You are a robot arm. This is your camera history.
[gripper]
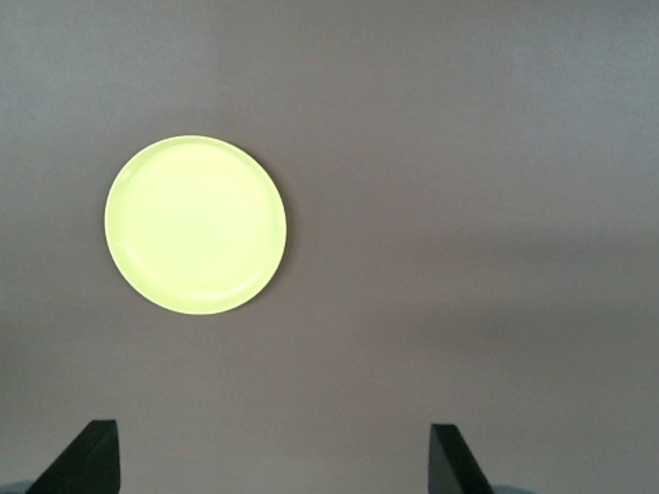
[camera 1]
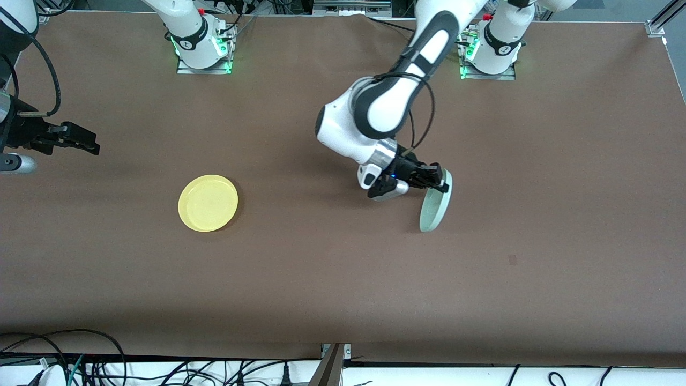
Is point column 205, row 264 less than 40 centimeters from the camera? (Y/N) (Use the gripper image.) N
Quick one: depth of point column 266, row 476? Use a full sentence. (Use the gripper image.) Point column 266, row 476 is at a depth of 61.4 centimeters.
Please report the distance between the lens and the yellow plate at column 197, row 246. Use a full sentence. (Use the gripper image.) Looking through the camera, the yellow plate at column 197, row 246 is about 55.0 centimeters away.
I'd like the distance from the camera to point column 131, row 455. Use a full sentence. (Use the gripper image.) The image puts point column 131, row 455 at a depth of 60.5 centimeters.
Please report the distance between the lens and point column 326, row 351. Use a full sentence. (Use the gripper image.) Measured from the camera, point column 326, row 351 is 58.3 centimeters away.
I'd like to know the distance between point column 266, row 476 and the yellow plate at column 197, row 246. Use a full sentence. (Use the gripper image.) The vector from point column 266, row 476 to the yellow plate at column 197, row 246 has a length of 28.5 centimeters.
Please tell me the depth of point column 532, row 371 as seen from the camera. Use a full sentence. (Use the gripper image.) Point column 532, row 371 sits 59.2 centimeters from the camera.
